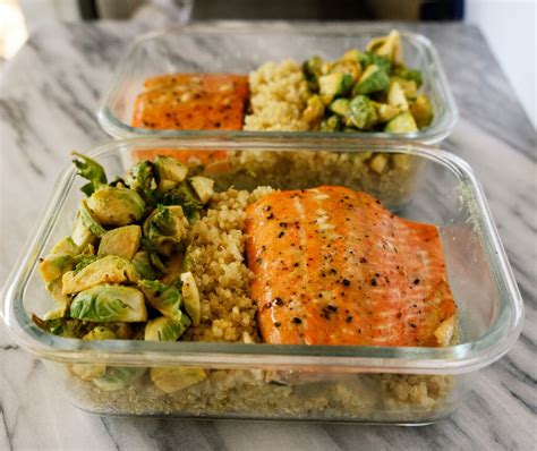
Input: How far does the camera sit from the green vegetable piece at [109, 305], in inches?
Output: 14.8 in.
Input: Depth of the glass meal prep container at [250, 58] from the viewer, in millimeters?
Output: 628 mm.
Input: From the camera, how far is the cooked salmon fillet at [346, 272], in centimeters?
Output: 40.2 cm.
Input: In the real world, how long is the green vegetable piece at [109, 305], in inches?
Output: 1.1 in.
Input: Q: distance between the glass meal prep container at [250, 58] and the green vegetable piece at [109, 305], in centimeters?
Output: 29.3 cm.
